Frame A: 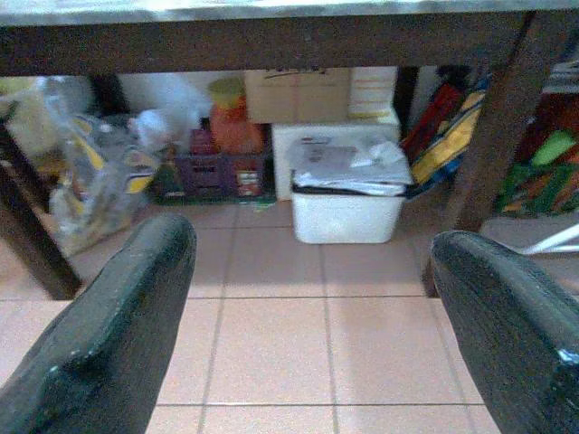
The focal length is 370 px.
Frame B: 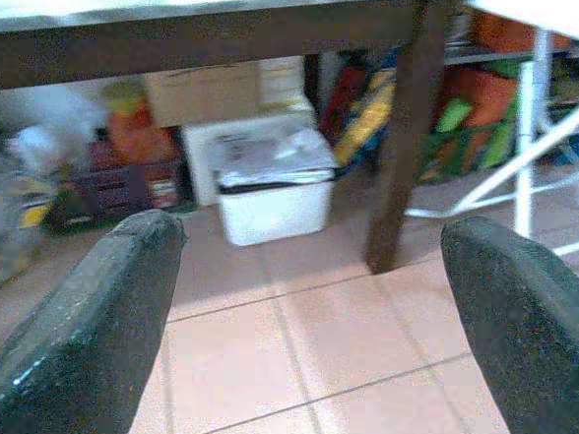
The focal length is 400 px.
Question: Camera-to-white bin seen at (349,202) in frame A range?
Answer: It's 0.948 m away.

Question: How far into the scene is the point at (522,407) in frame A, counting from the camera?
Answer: Approximately 0.068 m.

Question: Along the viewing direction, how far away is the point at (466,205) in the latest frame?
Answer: Maybe 0.974 m.

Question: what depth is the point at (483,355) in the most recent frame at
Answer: Roughly 0.085 m.

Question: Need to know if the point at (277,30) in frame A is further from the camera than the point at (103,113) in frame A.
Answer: No.

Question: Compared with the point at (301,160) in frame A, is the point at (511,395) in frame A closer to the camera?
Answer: Yes.

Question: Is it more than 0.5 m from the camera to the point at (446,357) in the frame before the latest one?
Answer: Yes.

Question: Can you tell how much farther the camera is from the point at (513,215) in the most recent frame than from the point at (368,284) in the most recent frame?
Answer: The point at (513,215) in the most recent frame sits 0.182 m further back.

